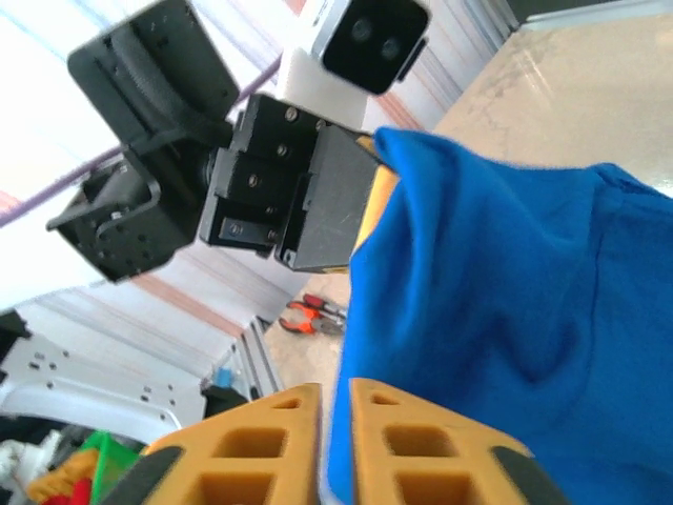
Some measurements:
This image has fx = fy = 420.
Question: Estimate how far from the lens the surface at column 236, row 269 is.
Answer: 77.4 centimeters

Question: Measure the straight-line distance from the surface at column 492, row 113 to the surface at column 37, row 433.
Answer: 151.2 centimeters

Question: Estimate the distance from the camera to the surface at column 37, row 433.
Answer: 124.9 centimeters

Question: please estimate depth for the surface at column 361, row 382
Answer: 8.8 centimeters

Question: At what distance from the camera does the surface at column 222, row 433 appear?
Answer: 6.8 centimeters

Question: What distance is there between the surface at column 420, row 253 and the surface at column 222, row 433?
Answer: 7.2 centimeters

